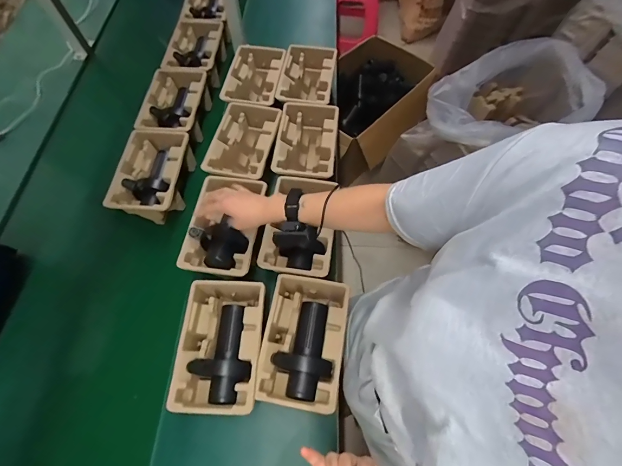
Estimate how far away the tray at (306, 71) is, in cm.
89.9
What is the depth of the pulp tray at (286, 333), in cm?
60.7
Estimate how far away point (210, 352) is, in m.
0.562
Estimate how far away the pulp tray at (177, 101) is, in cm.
86.6
